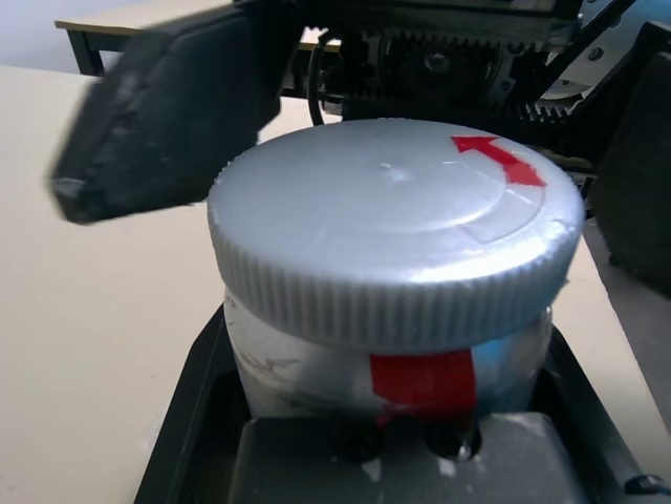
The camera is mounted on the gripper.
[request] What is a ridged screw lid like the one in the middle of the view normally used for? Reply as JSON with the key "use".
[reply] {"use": "closing a container, with ridges that give grip for twisting"}
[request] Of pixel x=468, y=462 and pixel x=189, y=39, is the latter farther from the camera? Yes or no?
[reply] Yes
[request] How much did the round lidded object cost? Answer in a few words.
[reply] Can't tell from the photo.
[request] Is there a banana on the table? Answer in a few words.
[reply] No, there isn't.
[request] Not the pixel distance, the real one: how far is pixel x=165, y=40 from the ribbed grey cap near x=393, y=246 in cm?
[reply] 6
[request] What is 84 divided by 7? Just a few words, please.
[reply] It's 12.
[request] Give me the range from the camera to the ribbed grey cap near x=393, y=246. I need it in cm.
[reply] 6
